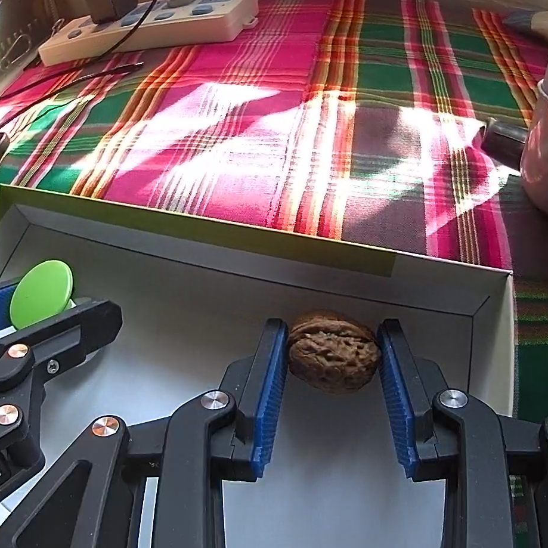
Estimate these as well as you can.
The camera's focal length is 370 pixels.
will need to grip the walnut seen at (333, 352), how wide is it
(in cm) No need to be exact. 3 centimeters
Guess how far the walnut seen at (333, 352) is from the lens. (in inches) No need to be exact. 4 inches
